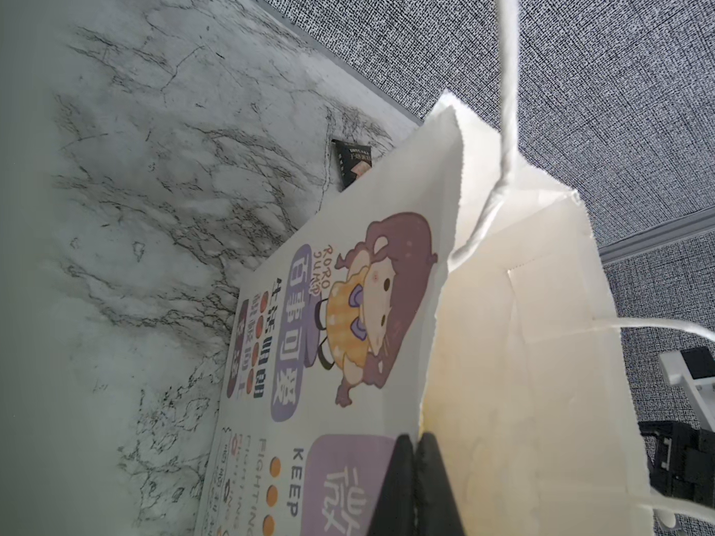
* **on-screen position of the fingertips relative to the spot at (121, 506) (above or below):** above
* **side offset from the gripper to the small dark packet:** left by 0.062 metres
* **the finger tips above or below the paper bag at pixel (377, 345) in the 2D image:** below
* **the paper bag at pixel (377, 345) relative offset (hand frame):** left by 0.009 metres, up by 0.010 metres and forward by 0.030 metres
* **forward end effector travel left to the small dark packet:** 0.385 metres
